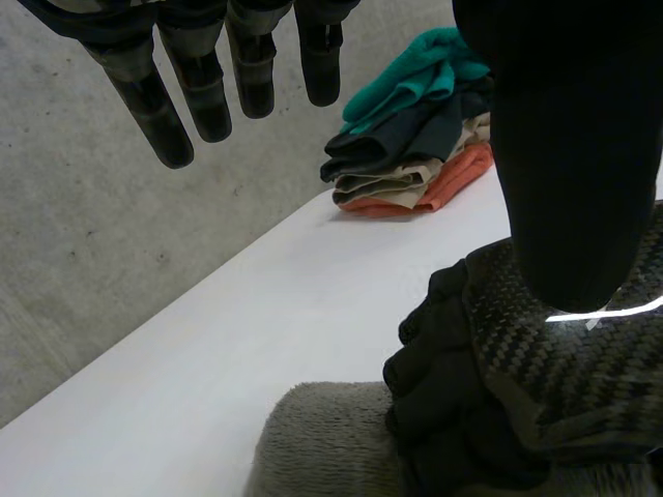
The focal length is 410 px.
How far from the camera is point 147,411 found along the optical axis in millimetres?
415

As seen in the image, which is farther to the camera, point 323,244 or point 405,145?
point 323,244

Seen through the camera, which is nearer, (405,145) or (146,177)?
(405,145)

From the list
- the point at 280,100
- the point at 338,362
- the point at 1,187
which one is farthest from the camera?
the point at 280,100

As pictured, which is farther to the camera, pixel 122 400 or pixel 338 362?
pixel 122 400

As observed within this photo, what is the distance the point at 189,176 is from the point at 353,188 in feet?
1.041

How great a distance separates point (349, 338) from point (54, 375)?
1.533 ft

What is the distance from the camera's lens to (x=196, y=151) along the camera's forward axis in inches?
29.77

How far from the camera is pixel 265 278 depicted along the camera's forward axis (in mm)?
622

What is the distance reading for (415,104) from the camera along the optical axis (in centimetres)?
55.0

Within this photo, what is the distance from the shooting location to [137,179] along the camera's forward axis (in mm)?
677

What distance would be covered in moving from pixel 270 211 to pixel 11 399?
1.763 ft

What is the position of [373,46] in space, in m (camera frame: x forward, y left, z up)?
(1.197, -0.121, 0.611)

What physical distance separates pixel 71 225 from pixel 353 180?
43.1cm

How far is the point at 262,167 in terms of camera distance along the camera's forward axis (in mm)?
875

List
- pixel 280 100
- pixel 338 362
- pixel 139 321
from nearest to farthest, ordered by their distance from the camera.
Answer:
pixel 338 362
pixel 139 321
pixel 280 100

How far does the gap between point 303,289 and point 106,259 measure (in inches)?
13.34

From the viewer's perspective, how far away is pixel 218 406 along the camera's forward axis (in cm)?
37.6

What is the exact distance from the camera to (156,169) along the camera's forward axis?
703 mm

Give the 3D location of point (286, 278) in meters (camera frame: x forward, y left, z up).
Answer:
(0.588, 0.066, -0.037)

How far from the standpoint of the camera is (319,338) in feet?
1.348

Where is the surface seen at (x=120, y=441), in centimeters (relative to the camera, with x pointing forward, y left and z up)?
(38.6, 20.3, -18.2)

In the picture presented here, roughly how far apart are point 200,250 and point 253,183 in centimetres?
18.7
